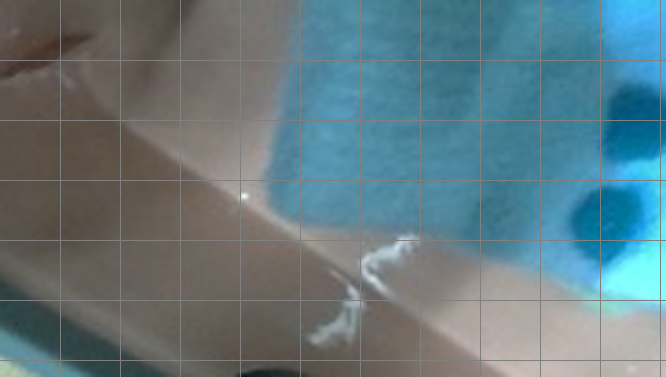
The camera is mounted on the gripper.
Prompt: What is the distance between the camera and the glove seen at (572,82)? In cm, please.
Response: 12.9

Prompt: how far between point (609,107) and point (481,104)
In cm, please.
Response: 2.2

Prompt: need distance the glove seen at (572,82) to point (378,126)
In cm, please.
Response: 3.3

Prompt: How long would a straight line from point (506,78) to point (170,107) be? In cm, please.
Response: 9.3

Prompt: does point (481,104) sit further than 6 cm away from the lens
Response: Yes.

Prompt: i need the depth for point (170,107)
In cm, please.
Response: 19.4

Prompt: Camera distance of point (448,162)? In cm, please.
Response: 13.1

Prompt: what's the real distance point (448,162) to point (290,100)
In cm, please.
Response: 2.8

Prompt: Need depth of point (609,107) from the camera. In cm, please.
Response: 13.0

